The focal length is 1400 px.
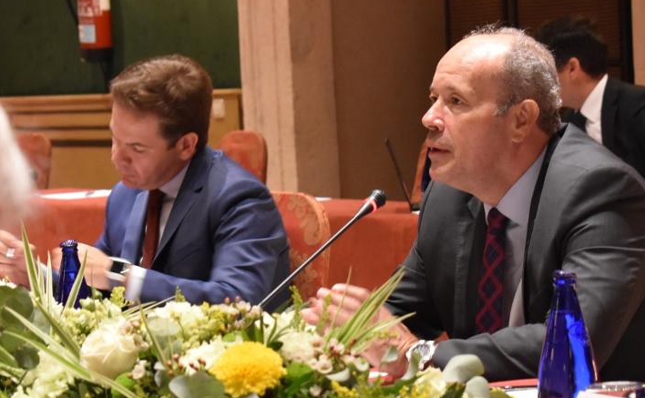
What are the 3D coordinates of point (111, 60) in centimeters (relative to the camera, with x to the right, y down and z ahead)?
(-126, -82, 836)

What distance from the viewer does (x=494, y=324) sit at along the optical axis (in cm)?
270

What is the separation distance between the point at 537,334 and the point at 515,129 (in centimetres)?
57

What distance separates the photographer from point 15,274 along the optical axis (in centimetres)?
299

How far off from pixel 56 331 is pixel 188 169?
169cm

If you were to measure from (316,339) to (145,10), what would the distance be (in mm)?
6682

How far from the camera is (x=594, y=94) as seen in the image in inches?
222

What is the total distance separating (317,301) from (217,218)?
1.43m

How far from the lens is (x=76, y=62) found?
8.57 meters

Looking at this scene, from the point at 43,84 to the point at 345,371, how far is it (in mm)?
7435

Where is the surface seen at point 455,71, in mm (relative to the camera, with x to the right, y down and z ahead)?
(268, -256, 2837)

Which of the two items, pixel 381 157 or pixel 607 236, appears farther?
pixel 381 157

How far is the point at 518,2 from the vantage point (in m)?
7.52

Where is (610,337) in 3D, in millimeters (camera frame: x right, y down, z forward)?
(507, 243, 2466)

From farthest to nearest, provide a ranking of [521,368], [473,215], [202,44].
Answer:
[202,44], [473,215], [521,368]

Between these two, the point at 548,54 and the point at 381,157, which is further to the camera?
the point at 381,157

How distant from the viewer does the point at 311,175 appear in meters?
7.50

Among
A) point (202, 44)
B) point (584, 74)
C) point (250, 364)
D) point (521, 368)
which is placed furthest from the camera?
point (202, 44)

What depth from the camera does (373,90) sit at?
790 centimetres

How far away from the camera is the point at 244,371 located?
1.57 meters

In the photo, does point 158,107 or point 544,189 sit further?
point 158,107

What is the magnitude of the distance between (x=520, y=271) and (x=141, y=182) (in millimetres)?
1166

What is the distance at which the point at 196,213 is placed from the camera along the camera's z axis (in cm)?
343
